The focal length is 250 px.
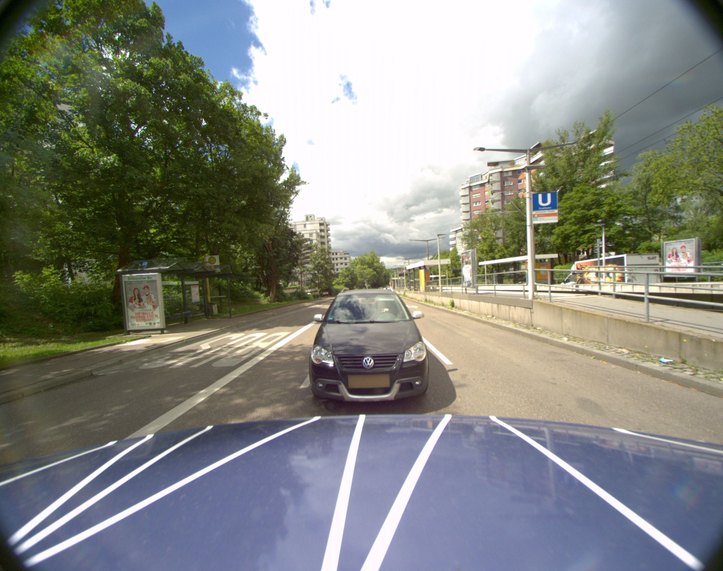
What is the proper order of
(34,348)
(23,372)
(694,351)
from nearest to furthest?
(694,351) < (23,372) < (34,348)

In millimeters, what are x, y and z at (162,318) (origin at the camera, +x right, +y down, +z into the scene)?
(-7223, 1076, 9156)

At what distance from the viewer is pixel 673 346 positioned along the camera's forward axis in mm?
4015

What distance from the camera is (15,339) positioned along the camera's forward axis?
29.0 feet

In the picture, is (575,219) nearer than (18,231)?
No

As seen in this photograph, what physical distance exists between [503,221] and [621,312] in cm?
4914

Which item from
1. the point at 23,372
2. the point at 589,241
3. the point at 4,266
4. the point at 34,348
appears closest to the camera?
the point at 23,372

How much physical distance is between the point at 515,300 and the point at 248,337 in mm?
9699

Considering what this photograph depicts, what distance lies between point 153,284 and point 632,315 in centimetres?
1389

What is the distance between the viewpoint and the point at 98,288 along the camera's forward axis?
46.8ft

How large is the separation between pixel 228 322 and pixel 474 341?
11.2 meters

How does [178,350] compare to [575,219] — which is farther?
[575,219]

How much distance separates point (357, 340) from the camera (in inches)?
138

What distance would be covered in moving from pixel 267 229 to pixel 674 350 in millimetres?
26743

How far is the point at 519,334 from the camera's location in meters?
7.30

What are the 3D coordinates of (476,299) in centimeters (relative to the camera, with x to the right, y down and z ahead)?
(515, 50, 1152)

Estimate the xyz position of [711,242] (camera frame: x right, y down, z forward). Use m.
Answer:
(38.11, -5.04, 27.79)

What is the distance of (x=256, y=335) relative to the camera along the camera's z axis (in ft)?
31.1

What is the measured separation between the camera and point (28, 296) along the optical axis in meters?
11.6

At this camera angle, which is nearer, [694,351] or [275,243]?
[694,351]

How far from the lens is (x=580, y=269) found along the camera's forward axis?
21695 millimetres

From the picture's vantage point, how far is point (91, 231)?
32.2 feet

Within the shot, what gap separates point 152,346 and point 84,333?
19.4ft
